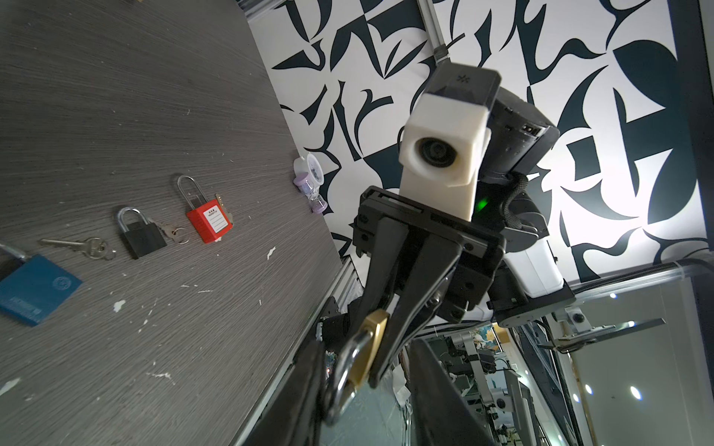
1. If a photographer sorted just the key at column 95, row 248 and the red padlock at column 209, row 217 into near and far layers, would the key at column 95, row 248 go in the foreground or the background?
the foreground
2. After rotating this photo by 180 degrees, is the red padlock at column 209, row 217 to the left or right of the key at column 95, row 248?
left
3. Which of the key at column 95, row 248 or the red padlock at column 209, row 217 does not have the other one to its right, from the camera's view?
the red padlock
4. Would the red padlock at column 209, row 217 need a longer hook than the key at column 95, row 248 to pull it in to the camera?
yes
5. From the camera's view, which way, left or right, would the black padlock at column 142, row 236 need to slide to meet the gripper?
right
